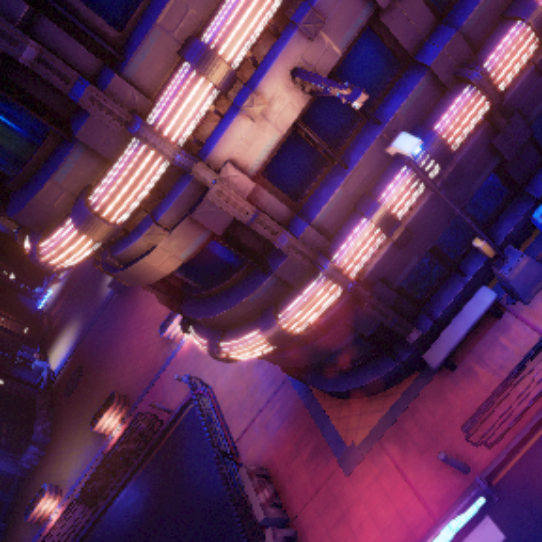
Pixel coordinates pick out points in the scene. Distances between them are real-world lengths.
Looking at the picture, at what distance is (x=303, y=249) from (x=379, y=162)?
2.55 metres

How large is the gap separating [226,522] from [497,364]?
11054 mm

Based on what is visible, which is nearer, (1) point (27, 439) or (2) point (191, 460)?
(2) point (191, 460)

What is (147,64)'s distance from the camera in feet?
39.3

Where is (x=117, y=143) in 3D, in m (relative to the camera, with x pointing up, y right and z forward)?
(2.17, -2.69, 12.04)

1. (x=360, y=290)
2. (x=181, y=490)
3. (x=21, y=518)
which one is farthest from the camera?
(x=21, y=518)

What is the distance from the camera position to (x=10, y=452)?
37653 millimetres

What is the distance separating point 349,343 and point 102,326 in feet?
91.6

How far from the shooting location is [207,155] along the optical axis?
1279 cm

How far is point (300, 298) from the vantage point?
45.7 feet

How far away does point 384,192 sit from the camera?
13.5 metres

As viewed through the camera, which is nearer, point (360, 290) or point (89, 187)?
point (89, 187)

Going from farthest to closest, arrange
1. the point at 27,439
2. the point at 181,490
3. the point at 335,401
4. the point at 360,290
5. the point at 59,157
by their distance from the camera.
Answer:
the point at 27,439
the point at 181,490
the point at 335,401
the point at 360,290
the point at 59,157

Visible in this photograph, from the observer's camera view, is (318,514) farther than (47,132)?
Yes

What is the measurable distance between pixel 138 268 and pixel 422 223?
22.1 ft

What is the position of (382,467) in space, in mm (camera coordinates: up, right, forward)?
(-5348, 3040, 15429)

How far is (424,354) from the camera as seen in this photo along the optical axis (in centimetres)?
1547

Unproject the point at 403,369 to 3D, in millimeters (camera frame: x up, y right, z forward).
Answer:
(-2804, 3745, 16334)

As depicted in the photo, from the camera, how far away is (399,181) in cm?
1332

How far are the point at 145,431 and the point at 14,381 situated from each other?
19.9m

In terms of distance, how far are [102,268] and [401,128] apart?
8319 mm

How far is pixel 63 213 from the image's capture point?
520 inches

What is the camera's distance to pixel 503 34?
43.1ft
